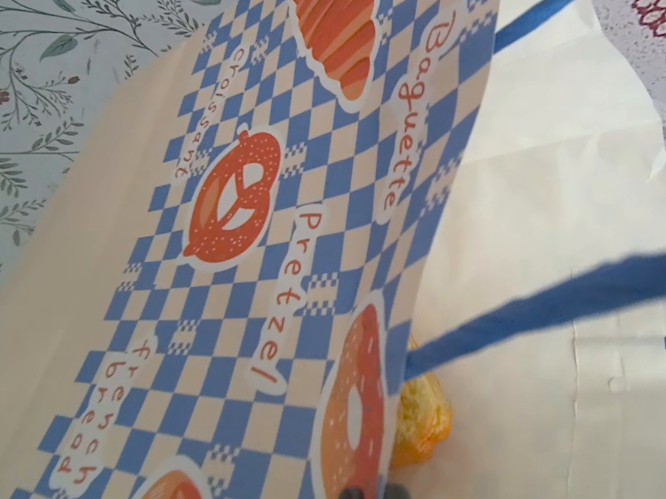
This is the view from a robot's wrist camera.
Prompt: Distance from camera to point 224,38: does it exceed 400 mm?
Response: No.

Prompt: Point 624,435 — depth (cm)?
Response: 25.5 cm.

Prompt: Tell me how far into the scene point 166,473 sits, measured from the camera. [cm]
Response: 16.1 cm.

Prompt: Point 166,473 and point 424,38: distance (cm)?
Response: 14.0 cm.

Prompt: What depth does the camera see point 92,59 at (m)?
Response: 0.435 m.

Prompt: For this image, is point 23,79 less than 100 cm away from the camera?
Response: Yes.

